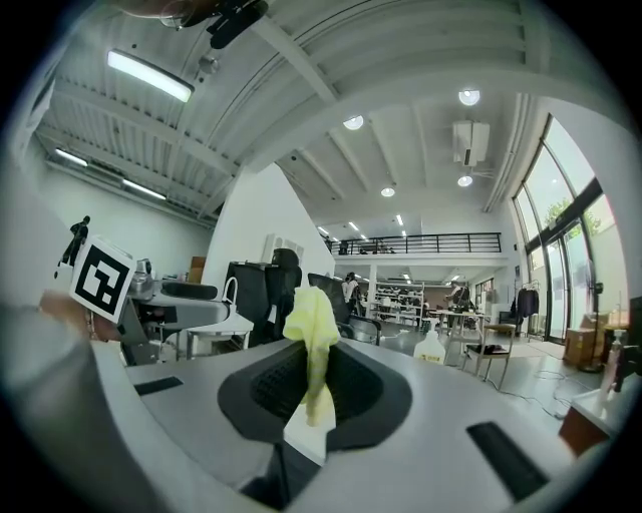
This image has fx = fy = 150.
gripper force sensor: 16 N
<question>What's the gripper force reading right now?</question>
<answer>16 N</answer>
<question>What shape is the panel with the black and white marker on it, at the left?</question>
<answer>square</answer>
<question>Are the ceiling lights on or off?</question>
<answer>switched on</answer>
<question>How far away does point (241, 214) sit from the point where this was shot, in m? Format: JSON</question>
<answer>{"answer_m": 1.84}</answer>
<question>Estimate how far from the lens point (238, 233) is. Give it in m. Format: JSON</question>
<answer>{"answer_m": 1.83}</answer>
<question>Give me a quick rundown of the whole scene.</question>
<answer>It's a big, bright workshop-like room with a high white ceiling, a railed upper level at the back and tall windows on the right. A pale yellow cloth hangs in front of the camera, near the gripper. Chairs, tables and shelves are spread around behind it.</answer>
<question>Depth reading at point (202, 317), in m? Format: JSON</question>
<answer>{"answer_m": 0.14}</answer>
